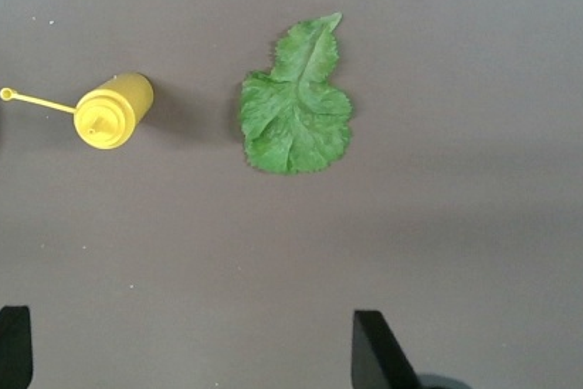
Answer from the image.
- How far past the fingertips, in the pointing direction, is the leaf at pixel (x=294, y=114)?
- 39.4 centimeters
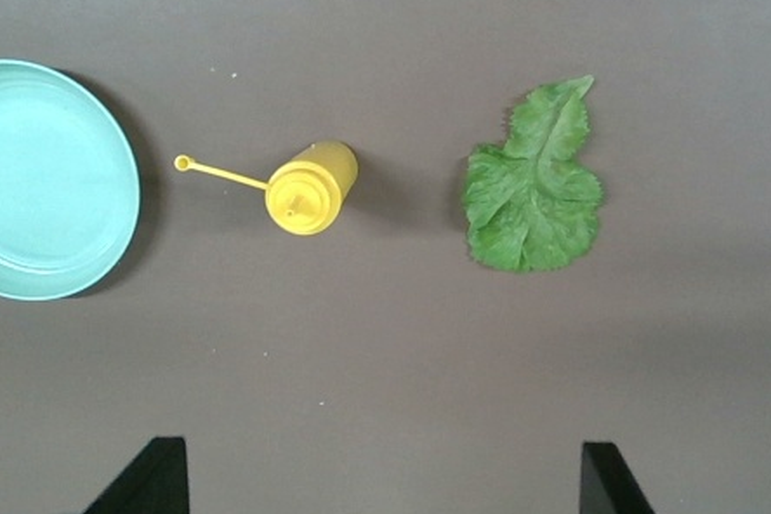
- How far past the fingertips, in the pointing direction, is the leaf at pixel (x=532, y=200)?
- 39.2 centimeters
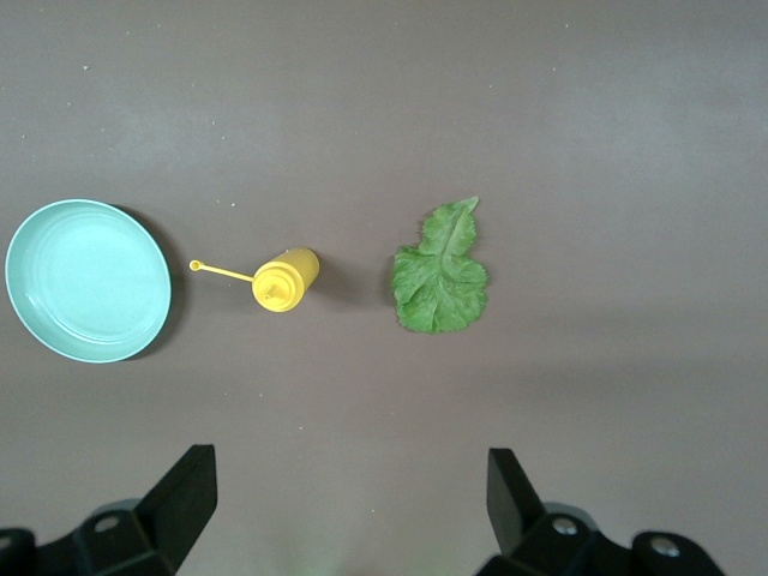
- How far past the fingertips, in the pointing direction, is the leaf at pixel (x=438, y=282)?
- 39.6 centimeters
